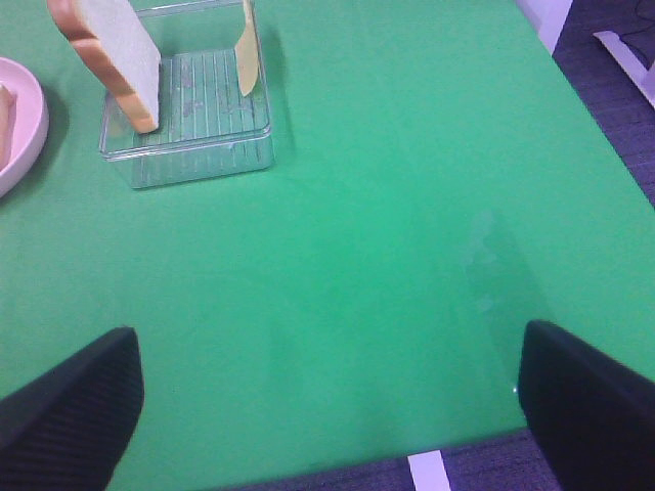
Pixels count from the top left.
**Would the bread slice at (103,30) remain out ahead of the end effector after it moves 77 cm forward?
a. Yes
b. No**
b

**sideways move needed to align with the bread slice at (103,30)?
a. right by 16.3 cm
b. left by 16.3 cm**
b

